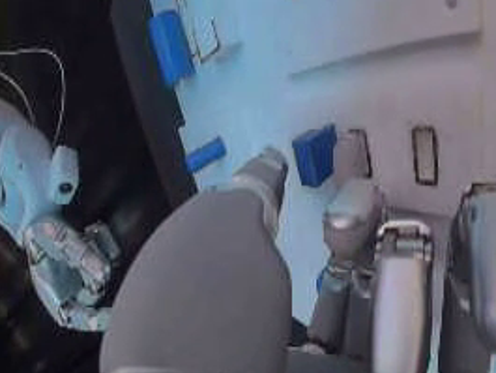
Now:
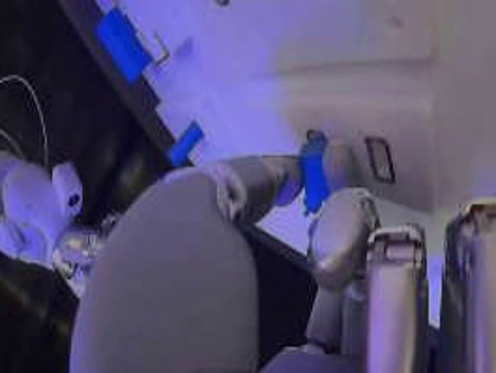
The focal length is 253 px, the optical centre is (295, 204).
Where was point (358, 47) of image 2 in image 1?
[415, 27]
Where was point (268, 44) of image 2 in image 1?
[327, 32]
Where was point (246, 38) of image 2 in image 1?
[305, 28]
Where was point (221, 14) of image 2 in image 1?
[287, 5]
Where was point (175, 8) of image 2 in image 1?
[236, 8]
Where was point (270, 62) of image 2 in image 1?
[325, 52]
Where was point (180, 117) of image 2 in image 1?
[202, 138]
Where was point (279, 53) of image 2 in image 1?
[337, 41]
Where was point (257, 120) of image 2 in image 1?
[290, 131]
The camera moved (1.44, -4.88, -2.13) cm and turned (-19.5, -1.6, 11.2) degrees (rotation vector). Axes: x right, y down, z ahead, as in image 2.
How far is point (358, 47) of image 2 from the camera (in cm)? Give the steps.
Match in image 1: (415, 27)
Lens distortion: too large to triangulate
Depth ~ 8.3 cm
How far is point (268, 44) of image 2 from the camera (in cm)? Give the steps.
Match in image 1: (327, 32)
Lens distortion: too large to triangulate
Depth ~ 10.9 cm
